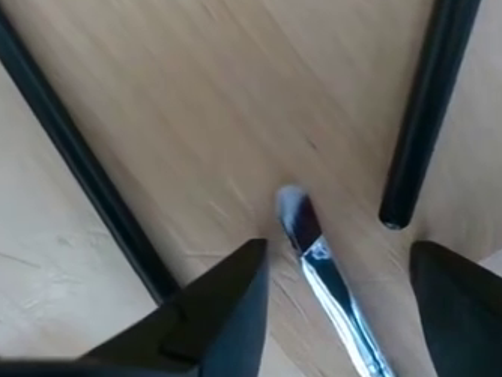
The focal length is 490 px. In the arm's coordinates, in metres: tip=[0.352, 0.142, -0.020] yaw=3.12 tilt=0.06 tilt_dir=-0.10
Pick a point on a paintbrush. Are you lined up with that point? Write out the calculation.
Paintbrush: pixel (296, 212)
Going straight down, the gripper lands at: (349, 261)
Error right in the picture ≈ -0.011 m
Error up in the picture ≈ 0.015 m
Picture right, in the arm's axes = (cos(yaw), sin(yaw)) = (cos(3.12), sin(3.12)) = (-1.000, 0.022)
Picture up, in the arm's axes = (-sin(yaw), cos(yaw)) = (-0.022, -1.000)
Move = error right × picture right + error up × picture up = -0.011 × (-1.000, 0.022) + 0.015 × (-0.022, -1.000) = (0.011, -0.015) m
New position = tip + move = (0.352, 0.142) + (0.011, -0.015) = (0.363, 0.127) m
Distance to move = √(0.011² + (-0.015)²) = 0.019 m
Lined up (within 0.02 m)? 0.019 < 0.02, so yes
